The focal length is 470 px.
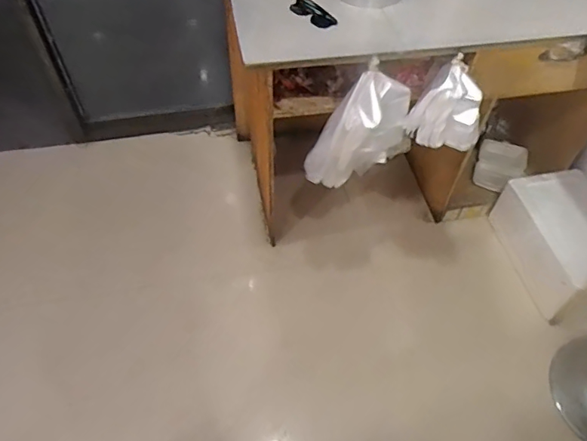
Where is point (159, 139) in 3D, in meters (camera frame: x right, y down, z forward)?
(-0.564, -0.341, 1.989)

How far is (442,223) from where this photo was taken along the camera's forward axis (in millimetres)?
1706

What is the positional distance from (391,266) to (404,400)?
41.1 centimetres

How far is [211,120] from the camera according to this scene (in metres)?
2.026

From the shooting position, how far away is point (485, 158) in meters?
1.773

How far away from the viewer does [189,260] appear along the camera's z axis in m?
1.653

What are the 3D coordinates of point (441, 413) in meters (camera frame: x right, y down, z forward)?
(0.384, 0.501, 1.229)

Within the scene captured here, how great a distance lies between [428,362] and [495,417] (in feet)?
0.697

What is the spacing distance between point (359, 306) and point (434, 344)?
0.791 feet

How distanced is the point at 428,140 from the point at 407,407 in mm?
702

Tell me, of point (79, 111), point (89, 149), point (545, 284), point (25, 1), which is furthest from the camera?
point (79, 111)

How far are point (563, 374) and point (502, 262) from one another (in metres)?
0.358

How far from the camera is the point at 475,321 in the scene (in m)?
1.339

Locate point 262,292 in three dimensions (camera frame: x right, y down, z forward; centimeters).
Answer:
(-10.1, 23.9, 157.0)

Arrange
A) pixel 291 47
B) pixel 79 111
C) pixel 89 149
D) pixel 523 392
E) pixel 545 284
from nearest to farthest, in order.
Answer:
pixel 291 47, pixel 523 392, pixel 545 284, pixel 89 149, pixel 79 111

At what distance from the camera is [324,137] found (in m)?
1.195

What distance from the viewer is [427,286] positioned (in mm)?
1415

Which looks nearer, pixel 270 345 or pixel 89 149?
pixel 270 345

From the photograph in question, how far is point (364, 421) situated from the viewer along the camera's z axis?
126.3 cm

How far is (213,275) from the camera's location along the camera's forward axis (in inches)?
64.17

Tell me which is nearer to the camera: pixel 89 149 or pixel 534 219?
pixel 534 219

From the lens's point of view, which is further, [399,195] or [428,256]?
[399,195]

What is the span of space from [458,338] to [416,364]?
136 mm
